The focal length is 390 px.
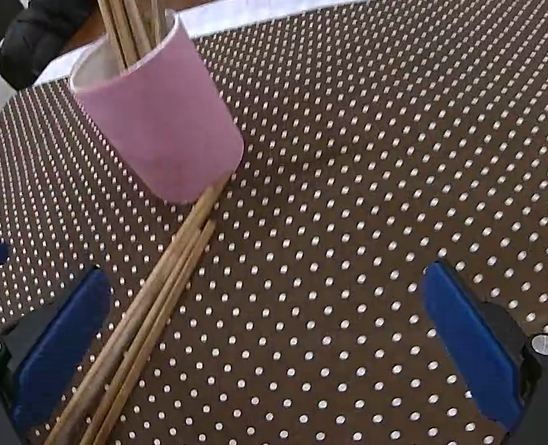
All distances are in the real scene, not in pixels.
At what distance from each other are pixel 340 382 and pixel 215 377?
6.4 centimetres

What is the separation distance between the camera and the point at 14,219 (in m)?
0.32

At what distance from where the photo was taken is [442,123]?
0.23 metres

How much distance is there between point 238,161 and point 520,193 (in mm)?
184

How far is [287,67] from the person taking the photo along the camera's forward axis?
1.010 feet

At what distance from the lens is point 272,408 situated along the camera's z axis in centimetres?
17.5

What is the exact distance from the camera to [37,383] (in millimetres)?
69

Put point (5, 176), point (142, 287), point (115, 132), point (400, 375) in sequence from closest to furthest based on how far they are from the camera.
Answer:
1. point (400, 375)
2. point (115, 132)
3. point (142, 287)
4. point (5, 176)

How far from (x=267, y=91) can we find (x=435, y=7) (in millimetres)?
182

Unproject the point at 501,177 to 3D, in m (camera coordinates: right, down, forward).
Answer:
(0.132, -0.021, 0.197)

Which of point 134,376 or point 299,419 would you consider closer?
point 299,419

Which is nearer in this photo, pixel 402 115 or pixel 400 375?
pixel 400 375

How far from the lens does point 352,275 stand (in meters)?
0.20

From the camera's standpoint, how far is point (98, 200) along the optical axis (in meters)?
0.29

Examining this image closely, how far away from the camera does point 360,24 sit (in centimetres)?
31.5

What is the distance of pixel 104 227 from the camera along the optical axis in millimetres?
274

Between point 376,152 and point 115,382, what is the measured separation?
211 millimetres

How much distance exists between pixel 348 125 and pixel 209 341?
164 mm

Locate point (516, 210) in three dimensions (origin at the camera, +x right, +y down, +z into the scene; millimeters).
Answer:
(132, -1, 183)

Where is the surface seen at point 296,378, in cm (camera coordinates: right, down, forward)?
(1.1, 7.7, 18.0)

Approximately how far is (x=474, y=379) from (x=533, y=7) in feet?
1.14

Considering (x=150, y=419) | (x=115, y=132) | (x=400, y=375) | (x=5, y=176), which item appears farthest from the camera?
(x=5, y=176)

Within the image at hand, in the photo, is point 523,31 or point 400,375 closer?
point 400,375
